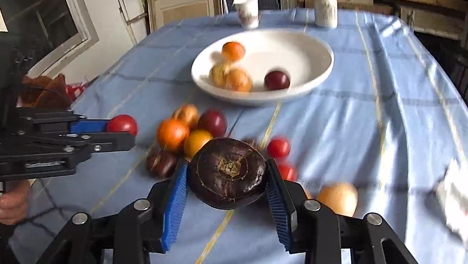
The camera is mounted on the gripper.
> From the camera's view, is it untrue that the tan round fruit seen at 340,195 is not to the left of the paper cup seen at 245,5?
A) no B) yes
A)
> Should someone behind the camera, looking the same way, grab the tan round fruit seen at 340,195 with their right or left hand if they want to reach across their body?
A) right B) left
B)
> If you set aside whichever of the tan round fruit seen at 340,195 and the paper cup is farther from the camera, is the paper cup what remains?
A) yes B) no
B)
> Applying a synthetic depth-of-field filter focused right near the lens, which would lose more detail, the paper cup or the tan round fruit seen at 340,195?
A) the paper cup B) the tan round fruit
A)
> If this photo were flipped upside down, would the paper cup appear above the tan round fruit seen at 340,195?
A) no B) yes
A)
